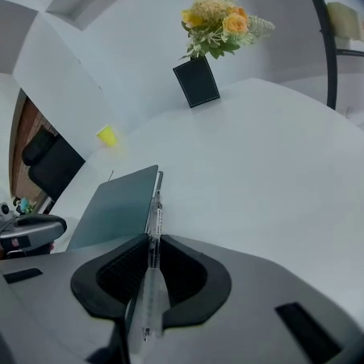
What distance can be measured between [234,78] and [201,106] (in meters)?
0.234

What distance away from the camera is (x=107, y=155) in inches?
14.28

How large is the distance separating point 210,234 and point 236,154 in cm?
10.1

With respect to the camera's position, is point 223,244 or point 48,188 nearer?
point 223,244

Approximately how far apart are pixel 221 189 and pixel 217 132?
114 millimetres

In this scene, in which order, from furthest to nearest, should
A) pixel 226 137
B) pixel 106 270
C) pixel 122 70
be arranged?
pixel 122 70 → pixel 226 137 → pixel 106 270

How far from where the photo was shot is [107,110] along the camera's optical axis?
37.8 cm

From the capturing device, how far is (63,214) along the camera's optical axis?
234 mm

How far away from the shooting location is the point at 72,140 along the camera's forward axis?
467 millimetres

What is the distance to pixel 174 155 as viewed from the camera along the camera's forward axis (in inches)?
7.79

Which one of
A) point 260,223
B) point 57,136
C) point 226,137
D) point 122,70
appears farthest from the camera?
point 57,136

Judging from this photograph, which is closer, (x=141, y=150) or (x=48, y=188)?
(x=141, y=150)

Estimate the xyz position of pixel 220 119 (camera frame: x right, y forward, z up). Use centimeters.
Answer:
(7.8, 21.8, 11.9)

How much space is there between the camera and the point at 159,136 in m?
0.277

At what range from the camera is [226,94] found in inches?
11.66

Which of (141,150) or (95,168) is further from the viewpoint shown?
(95,168)

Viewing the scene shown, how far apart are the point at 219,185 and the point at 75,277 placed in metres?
0.136

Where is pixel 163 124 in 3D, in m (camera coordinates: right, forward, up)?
(-0.046, 0.320, 0.163)

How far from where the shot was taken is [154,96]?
49.7cm

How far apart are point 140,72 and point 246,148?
584 millimetres

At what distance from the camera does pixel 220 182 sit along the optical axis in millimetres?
132

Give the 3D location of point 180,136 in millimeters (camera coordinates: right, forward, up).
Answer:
(-1, 233, 90)

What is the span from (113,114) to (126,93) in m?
0.173
